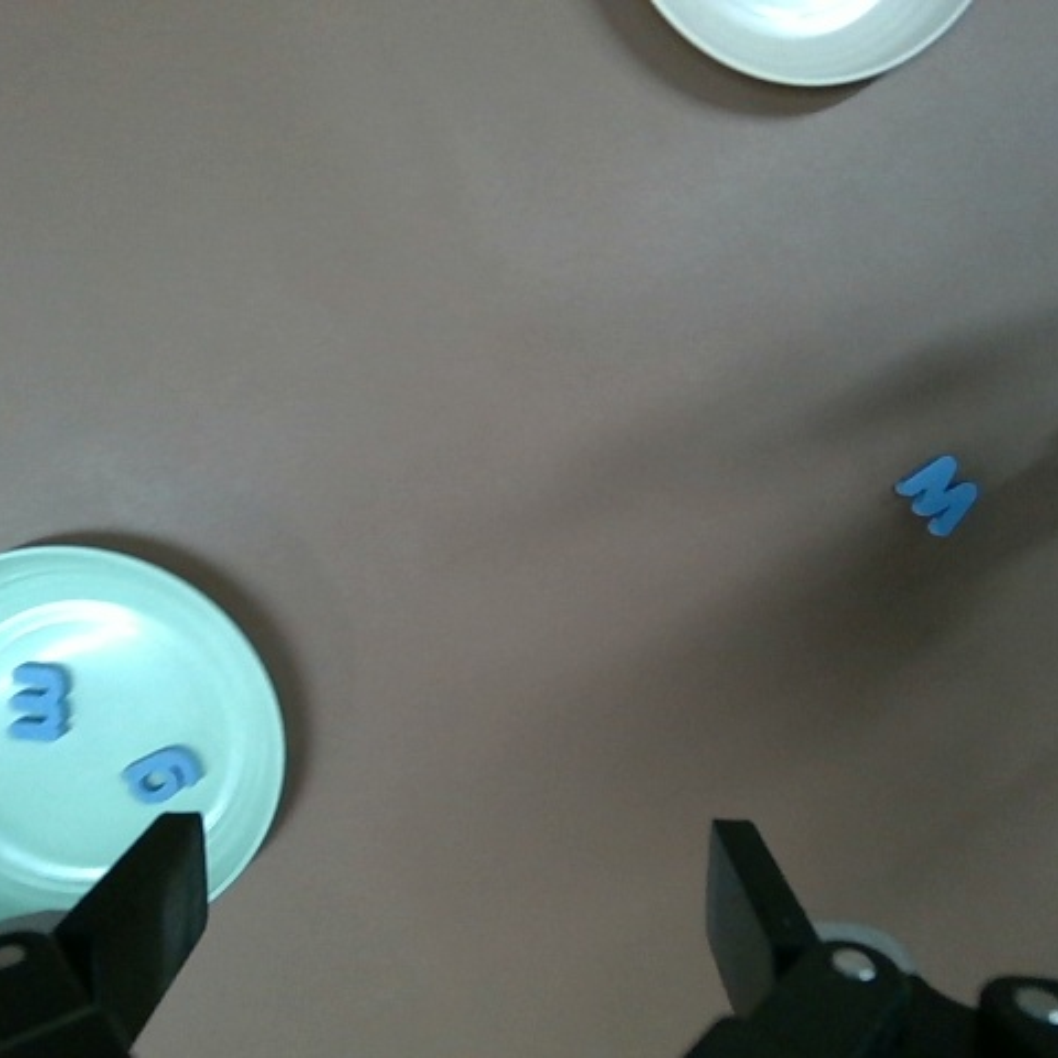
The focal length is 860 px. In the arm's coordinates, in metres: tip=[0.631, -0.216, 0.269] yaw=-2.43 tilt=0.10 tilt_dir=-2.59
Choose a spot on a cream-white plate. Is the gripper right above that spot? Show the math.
Cream-white plate: pixel (787, 42)
Spot straight below the gripper: (438, 604)
Gap right in the image ≈ 0.177 m
Gap up in the image ≈ 0.274 m
Image right, in the arm's axes = (cos(yaw), sin(yaw)) = (cos(-2.43), sin(-2.43)) = (-0.757, -0.653)
Image up, in the arm's axes = (-sin(yaw), cos(yaw)) = (0.653, -0.757)
Move = gap right × image right + gap up × image up = 0.177 × (-0.757, -0.653) + 0.274 × (0.653, -0.757) = (0.045, -0.323) m
Goal = tip + move = (0.631, -0.216) + (0.045, -0.323) = (0.676, -0.539) m
Distance to move = √(0.045² + (-0.323)²) = 0.326 m
Lined up (within 0.02 m)? 0.326 ≥ 0.02, so no
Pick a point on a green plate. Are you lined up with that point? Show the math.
Green plate: pixel (9, 704)
Spot straight below the gripper: (438, 604)
Gap right in the image ≈ -0.210 m
Gap up in the image ≈ -0.042 m
Image right, in the arm's axes = (cos(yaw), sin(yaw)) = (cos(-2.43), sin(-2.43)) = (-0.757, -0.653)
Image up, in the arm's axes = (-sin(yaw), cos(yaw)) = (0.653, -0.757)
Move = gap right × image right + gap up × image up = -0.210 × (-0.757, -0.653) + (-0.042) × (0.653, -0.757) = (0.132, 0.169) m
Goal = tip + move = (0.631, -0.216) + (0.132, 0.169) = (0.763, -0.047) m
Distance to move = √(0.132² + 0.169²) = 0.214 m
Lined up (within 0.02 m)? 0.214 ≥ 0.02, so no
